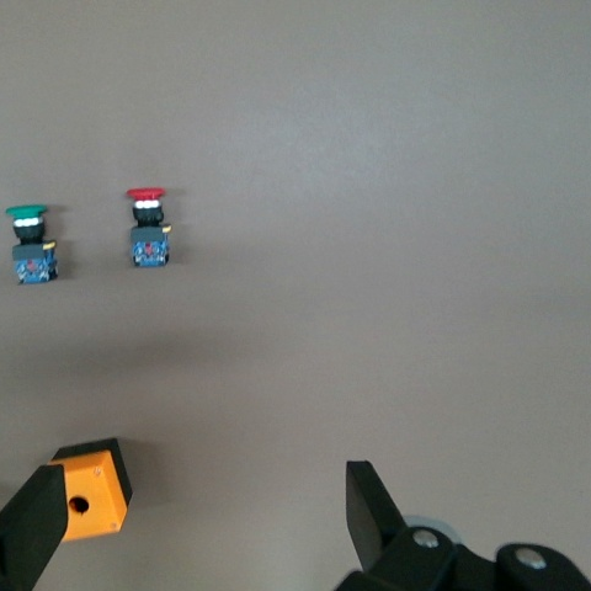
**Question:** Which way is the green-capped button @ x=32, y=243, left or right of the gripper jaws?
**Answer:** left

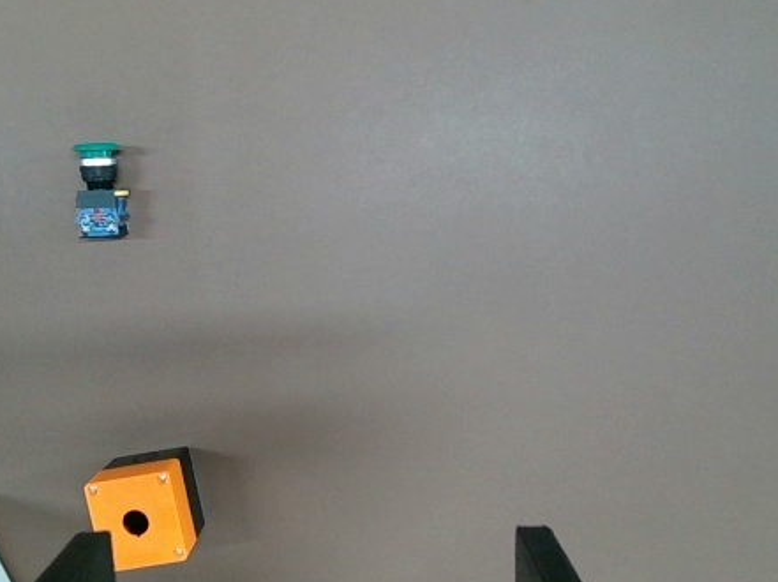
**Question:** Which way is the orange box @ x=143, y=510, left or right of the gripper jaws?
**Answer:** left

